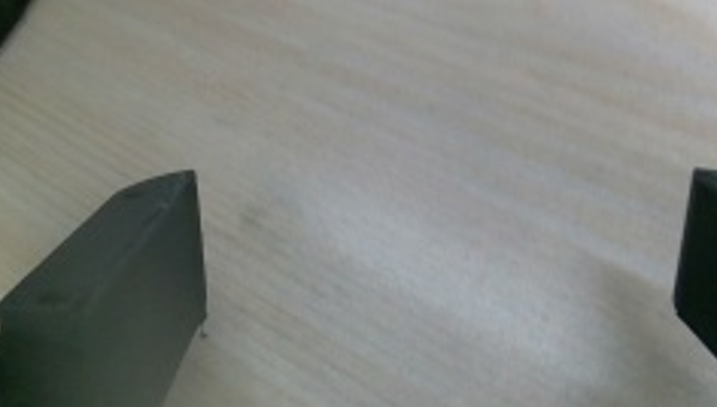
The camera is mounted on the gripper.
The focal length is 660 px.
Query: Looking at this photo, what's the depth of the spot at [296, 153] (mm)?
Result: About 134 mm
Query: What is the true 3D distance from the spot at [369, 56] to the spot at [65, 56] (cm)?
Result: About 6.8 cm
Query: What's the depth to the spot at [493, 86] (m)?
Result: About 0.138 m
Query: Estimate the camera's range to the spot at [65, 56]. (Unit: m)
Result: About 0.149 m
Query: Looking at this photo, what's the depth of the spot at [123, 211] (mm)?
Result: About 85 mm
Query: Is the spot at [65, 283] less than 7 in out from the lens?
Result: Yes
